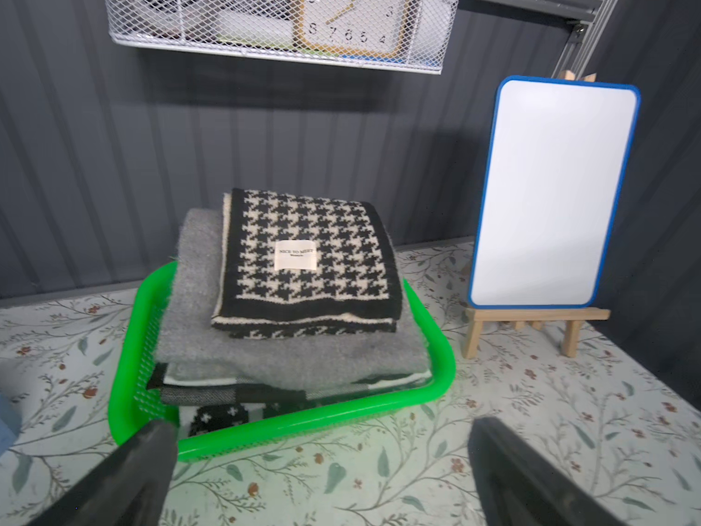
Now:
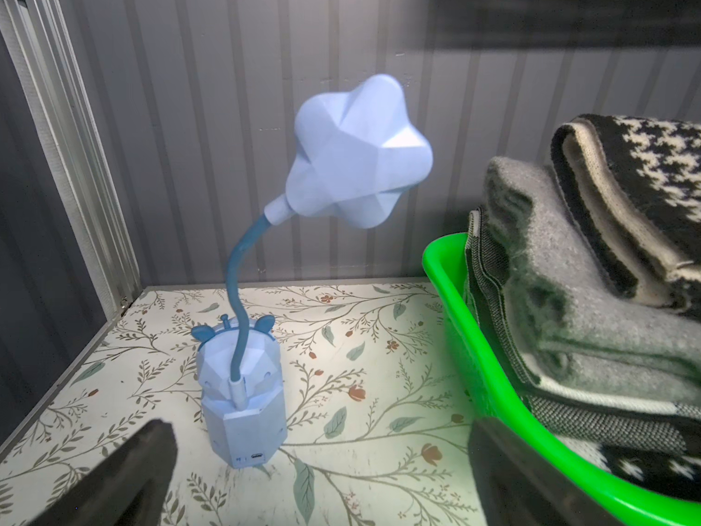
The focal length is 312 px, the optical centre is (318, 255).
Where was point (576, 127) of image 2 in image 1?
[225, 200]
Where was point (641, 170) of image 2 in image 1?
[244, 240]
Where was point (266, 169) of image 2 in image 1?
[10, 200]
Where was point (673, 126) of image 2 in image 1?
[276, 203]
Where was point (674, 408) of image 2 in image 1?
[235, 380]
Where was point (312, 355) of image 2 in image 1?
[62, 366]
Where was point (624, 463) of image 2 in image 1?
[204, 415]
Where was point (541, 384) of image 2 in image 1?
[165, 380]
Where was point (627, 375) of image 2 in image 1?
[208, 369]
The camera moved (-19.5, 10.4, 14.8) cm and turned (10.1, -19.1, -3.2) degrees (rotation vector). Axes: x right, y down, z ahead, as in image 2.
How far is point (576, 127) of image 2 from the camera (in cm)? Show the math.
Same point in image 1: (225, 200)
Lens distortion: small, but non-square pixels can throw off triangulation
Depth ≈ 25.7 cm
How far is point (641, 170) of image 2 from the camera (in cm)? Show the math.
Same point in image 1: (244, 240)
Lens distortion: small
Without the rotation = (244, 240) rotated by (-10.1, 19.1, 3.2) degrees = (349, 294)
Disparity in x = 349 - 641 = -292 px
Pixels from centre = 349 - 318 = 31 px
Depth = (focal length · move right - pixels from centre · move ahead) / disparity = (312 · (-19.5) - 31 · 14.8) / (-292) = (-6084 - 458.8) / (-292) = -6542.8 / (-292) = 22.4 cm
